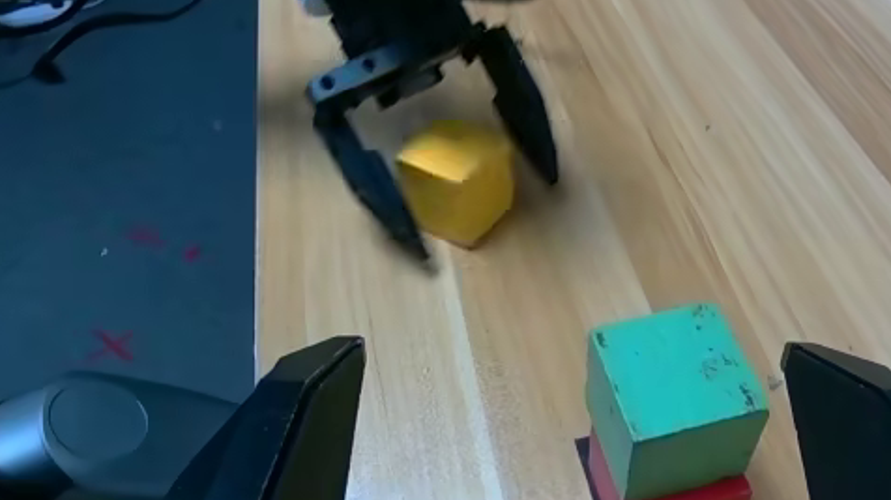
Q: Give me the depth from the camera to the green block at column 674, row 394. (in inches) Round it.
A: 8
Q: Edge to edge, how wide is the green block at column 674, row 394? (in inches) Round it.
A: 2
